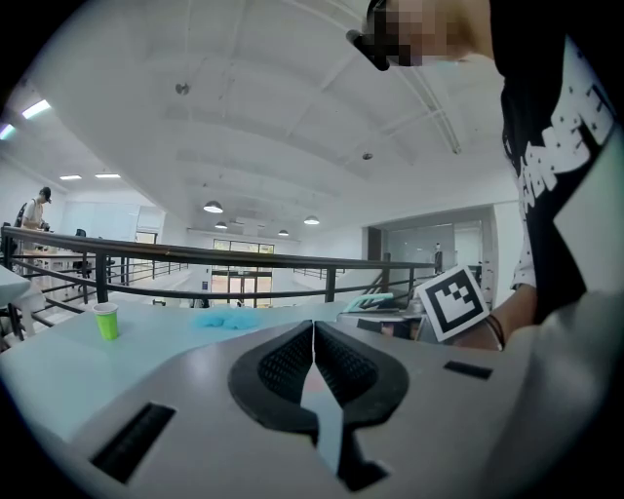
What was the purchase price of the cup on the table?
The price of the cup cannot be determined from the photo.
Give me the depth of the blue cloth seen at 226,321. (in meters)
0.44 metres
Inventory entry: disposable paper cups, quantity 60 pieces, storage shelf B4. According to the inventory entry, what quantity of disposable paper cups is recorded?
The inventory entry records a quantity of 60 pieces.
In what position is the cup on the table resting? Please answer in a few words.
Standing upright
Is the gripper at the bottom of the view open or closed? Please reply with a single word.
Closed
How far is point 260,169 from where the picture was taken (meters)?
4.19 metres
